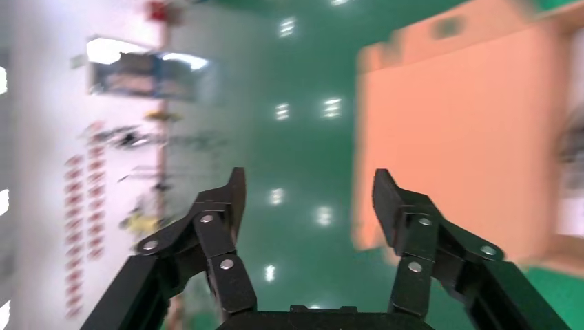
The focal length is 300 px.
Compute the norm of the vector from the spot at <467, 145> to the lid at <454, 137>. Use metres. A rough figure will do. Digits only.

0.02

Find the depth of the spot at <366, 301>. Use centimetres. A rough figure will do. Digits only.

54

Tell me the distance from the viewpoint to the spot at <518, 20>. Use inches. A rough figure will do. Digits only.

12

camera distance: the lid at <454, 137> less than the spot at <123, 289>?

No

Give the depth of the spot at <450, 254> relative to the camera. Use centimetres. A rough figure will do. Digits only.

11

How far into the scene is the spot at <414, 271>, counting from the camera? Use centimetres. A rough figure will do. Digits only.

9

